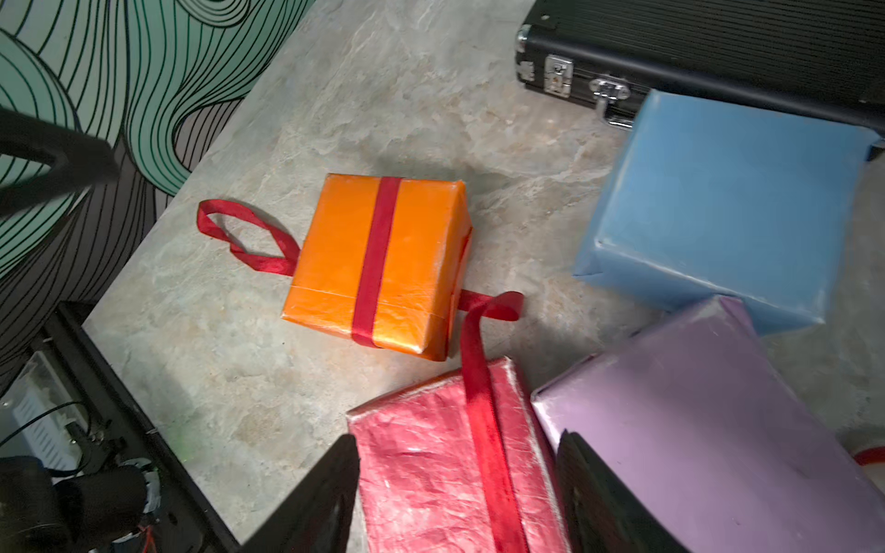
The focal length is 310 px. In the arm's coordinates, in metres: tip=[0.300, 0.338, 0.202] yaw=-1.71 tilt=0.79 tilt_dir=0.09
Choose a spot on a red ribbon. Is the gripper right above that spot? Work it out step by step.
Red ribbon: at (484, 431)
Spot straight below the gripper: (491, 412)
Offset right in the image ≈ -0.004 m
Offset up in the image ≈ -0.012 m
Image right, in the arm's axes = (cos(yaw), sin(yaw)) = (cos(-1.71), sin(-1.71)) = (-0.139, -0.990)
Image up, in the arm's axes = (-sin(yaw), cos(yaw)) = (0.990, -0.139)
Move = offset right · image right + offset up · image up = -0.004 · (-0.139, -0.990) + (-0.012) · (0.990, -0.139) = (-0.011, 0.006) m
Goal = tip + move = (0.300, 0.338) + (-0.011, 0.006) = (0.289, 0.344) m
Distance to move = √((-0.011)² + 0.006²) = 0.013 m
Lined up (within 0.02 m)? 0.013 < 0.02, so yes
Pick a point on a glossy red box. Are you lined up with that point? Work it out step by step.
Glossy red box: at (430, 459)
Spot straight below the gripper: (491, 412)
Offset right in the image ≈ -0.042 m
Offset up in the image ≈ -0.030 m
Image right, in the arm's axes = (cos(yaw), sin(yaw)) = (cos(-1.71), sin(-1.71)) = (-0.139, -0.990)
Image up, in the arm's axes = (-sin(yaw), cos(yaw)) = (0.990, -0.139)
Move = offset right · image right + offset up · image up = -0.042 · (-0.139, -0.990) + (-0.030) · (0.990, -0.139) = (-0.024, 0.046) m
Goal = tip + move = (0.300, 0.338) + (-0.024, 0.046) = (0.276, 0.384) m
Distance to move = √((-0.024)² + 0.046²) = 0.052 m
Lined up (within 0.02 m)? 0.052 ≥ 0.02, so no
